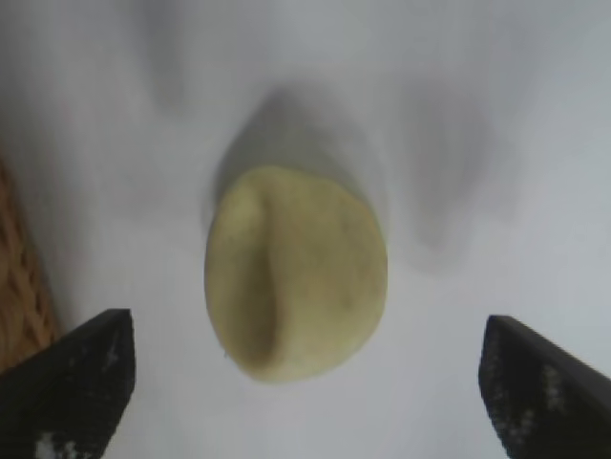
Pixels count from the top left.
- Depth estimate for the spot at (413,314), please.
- 167 mm
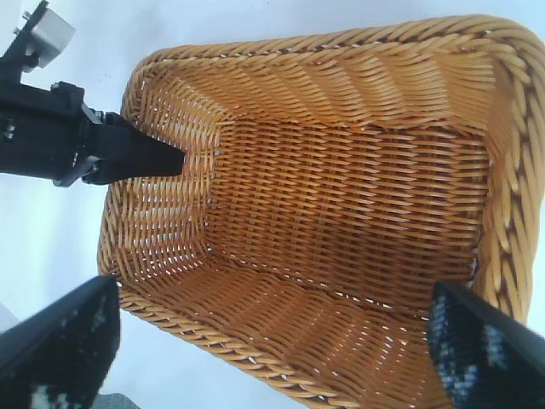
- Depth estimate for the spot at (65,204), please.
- 521 mm
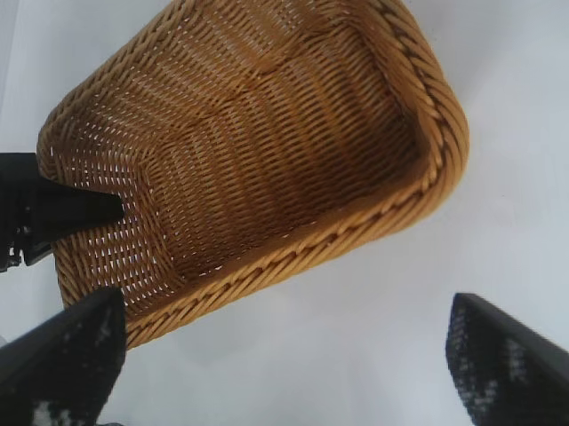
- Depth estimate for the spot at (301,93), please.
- 323 mm
